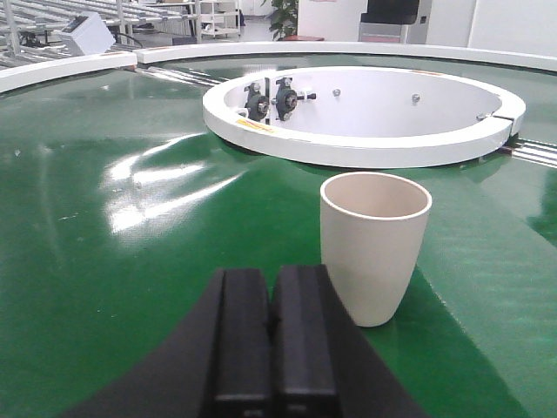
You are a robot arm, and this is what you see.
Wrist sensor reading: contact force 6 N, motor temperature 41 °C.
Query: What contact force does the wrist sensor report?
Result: 6 N.
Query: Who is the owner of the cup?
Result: The photo cannot show that.
Query: Which sits closer to the camera, the surface at (x=308, y=273) or the surface at (x=288, y=213), in this frame?
Result: The surface at (x=308, y=273)
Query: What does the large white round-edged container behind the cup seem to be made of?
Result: It appears to be made of smooth plastic.
Query: Does the cream cup at (x=374, y=243) fall at a range of less than 0.1 meters from the camera? Return a boolean.
Result: False
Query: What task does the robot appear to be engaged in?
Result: The gripper appears to be approaching a cup, possibly to pick it up.
